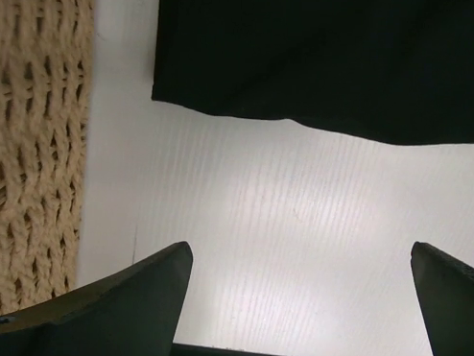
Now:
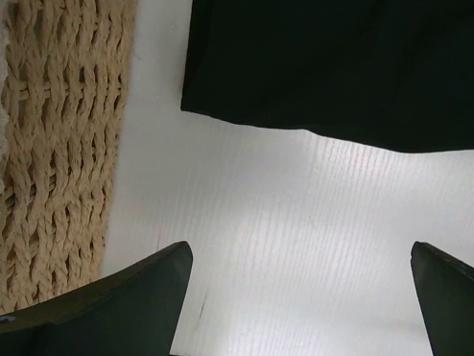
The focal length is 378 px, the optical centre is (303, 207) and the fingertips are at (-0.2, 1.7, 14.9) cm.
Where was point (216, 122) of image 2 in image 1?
[191, 112]
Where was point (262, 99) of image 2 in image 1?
[241, 88]
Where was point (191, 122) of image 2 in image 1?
[165, 111]
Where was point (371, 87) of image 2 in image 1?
[363, 75]
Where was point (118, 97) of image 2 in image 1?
[80, 85]
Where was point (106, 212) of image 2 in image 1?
[78, 205]
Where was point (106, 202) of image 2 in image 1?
[77, 196]
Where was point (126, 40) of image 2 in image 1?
[84, 22]
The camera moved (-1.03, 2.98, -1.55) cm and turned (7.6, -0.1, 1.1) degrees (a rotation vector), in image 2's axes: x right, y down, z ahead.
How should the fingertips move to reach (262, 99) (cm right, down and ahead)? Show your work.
In image 1: (241, 88)
Lens distortion: small
Corrected for the turn = (241, 88) rotated by (-7.6, 0.1, -1.1) degrees = (242, 142)
Disparity in y = 142 - 99 = 43 px
Pixels from centre = 142 - 207 = -65 px
Depth = (focal length × move down - pixels from centre × move ahead) / disparity = (378 × 2.98 - (-65) × (-1.55)) / 43 = (1126.44 - 100.75) / 43 = 1025.69 / 43 = 23.9 cm
Right of the camera = (x - centre x) × depth / focal length = (262 - 303) × 23.9 / 378 = -2.6 cm
Down from the camera = (y - centre y) × depth / focal length = (99 - 207) × 23.9 / 378 = -6.8 cm
Offset = (right, down, depth) - fingertips = (-2.6, -6.8, 23.9) - (-0.2, 1.7, 14.9) = (-2.4, -8.5, 9.0) cm
Is that point where the fingertips would close? no
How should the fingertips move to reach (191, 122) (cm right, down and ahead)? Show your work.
In image 1: (165, 111)
Lens distortion: small
Corrected for the turn = (165, 111) rotated by (-7.6, 0.1, -1.1) degrees = (168, 166)
Disparity in y = 166 - 122 = 44 px
Pixels from centre = 166 - 207 = -41 px
Depth = (focal length × move down - pixels from centre × move ahead) / disparity = (378 × 2.98 - (-41) × (-1.55)) / 44 = (1126.44 - 63.55) / 44 = 1062.89 / 44 = 24.2 cm
Right of the camera = (x - centre x) × depth / focal length = (191 - 303) × 24.2 / 378 = -7.2 cm
Down from the camera = (y - centre y) × depth / focal length = (122 - 207) × 24.2 / 378 = -5.4 cm
Offset = (right, down, depth) - fingertips = (-7.2, -5.4, 24.2) - (-0.2, 1.7, 14.9) = (-7.0, -7.1, 9.3) cm
Is that point where the fingertips would close? no
